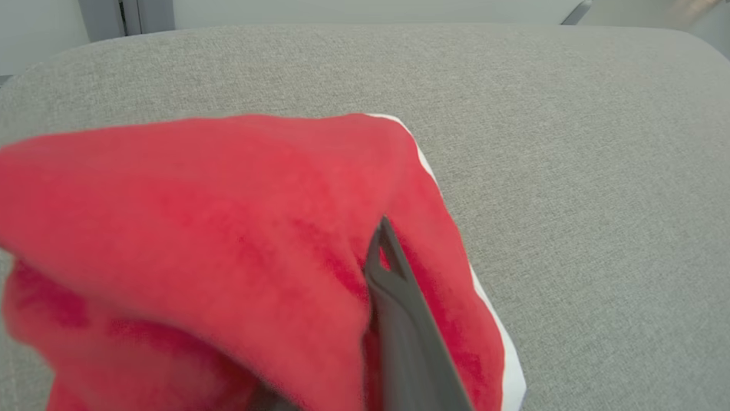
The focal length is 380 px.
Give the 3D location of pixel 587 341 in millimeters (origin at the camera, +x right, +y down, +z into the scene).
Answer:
(138, 84, 243)

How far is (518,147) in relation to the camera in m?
0.304

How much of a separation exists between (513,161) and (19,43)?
59.8 centimetres

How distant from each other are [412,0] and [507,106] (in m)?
0.440

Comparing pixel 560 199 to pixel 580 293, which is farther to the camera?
pixel 560 199

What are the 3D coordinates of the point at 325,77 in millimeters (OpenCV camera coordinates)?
(-30, -97, 281)

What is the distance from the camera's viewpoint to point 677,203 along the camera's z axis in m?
0.343

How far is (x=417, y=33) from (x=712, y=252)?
32.2 centimetres

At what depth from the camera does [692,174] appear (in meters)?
0.376

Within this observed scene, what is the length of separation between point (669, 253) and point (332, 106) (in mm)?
289

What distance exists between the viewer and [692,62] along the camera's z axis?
1.719ft

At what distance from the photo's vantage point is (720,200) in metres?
0.373

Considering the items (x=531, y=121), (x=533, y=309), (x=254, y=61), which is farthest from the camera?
(x=531, y=121)

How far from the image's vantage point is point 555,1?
832 mm

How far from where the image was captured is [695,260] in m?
0.317

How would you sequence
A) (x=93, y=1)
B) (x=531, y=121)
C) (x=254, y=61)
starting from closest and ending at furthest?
(x=254, y=61) < (x=531, y=121) < (x=93, y=1)

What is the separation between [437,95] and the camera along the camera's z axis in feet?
1.004

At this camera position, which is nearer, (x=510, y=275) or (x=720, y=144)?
(x=510, y=275)

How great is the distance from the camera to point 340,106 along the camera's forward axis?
0.880 feet

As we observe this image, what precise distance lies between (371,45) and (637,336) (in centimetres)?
29.3

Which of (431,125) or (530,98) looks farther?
(530,98)

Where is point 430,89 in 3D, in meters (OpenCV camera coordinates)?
(0.053, -0.095, 0.308)

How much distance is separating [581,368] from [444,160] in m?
0.153
